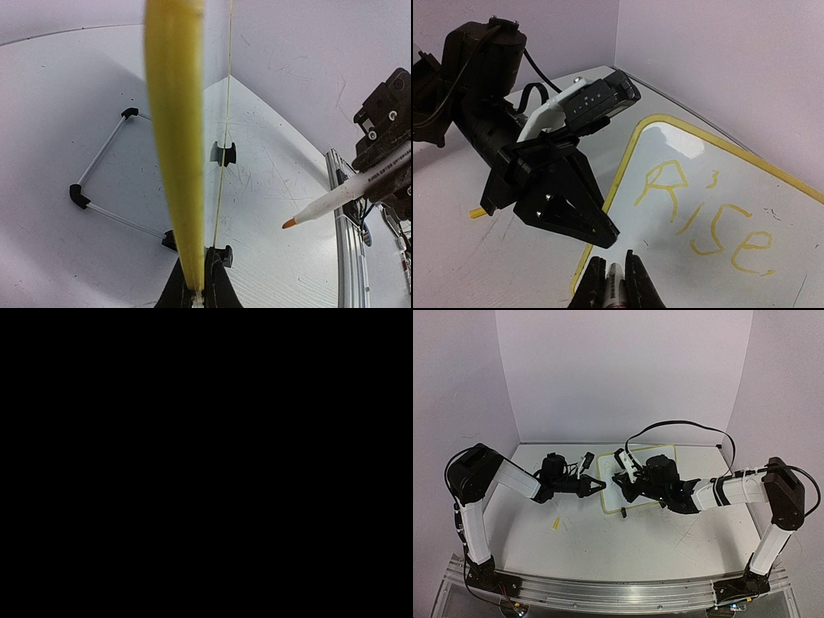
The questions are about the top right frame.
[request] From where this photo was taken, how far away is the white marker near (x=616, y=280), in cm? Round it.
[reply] I'd estimate 8 cm.
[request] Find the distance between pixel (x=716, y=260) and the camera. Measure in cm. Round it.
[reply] I'd estimate 14 cm.
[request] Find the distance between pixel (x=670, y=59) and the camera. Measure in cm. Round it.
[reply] Estimated at 57 cm.
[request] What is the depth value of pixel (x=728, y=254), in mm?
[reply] It's roughly 135 mm from the lens.
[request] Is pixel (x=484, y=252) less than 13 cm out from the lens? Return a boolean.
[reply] false
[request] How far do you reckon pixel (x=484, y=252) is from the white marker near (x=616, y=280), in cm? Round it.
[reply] That's roughly 26 cm.
